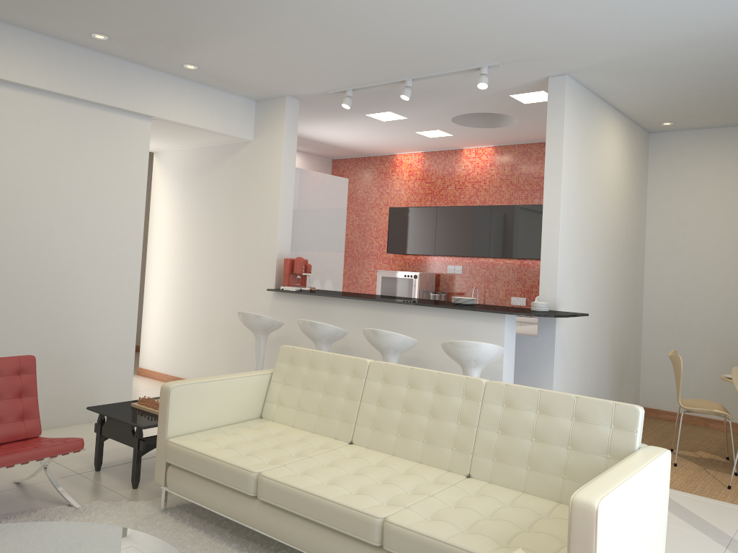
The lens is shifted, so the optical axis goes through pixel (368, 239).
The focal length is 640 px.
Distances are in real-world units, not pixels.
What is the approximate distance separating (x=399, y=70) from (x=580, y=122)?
1650 mm

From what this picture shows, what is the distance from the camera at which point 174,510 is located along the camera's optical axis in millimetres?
3719

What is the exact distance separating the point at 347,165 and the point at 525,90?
456cm

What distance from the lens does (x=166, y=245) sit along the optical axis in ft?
25.2

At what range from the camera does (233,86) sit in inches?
249

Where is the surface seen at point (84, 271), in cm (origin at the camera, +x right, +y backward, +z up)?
(-244, -548, -28)

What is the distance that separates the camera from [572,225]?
18.0ft

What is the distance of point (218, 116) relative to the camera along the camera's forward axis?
6.44 m

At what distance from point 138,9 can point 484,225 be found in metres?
5.00

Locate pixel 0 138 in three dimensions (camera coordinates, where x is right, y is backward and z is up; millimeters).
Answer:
(-2850, -4933, 776)

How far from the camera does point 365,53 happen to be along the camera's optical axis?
5120 mm

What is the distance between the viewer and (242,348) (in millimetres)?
6687

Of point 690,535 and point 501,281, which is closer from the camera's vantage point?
point 690,535

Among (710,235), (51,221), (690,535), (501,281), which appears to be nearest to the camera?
(690,535)

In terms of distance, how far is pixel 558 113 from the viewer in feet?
17.6

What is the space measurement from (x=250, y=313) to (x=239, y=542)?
8.72 feet

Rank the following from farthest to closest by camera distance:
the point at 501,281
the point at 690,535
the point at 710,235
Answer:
1. the point at 501,281
2. the point at 710,235
3. the point at 690,535

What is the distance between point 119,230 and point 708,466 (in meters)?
5.42

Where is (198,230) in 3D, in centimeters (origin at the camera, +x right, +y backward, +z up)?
(-195, -729, 10)

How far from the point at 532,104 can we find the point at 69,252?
450 centimetres

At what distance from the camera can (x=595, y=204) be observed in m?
5.93

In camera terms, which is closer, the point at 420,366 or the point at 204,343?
the point at 420,366

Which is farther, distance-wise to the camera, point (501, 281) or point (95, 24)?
point (501, 281)
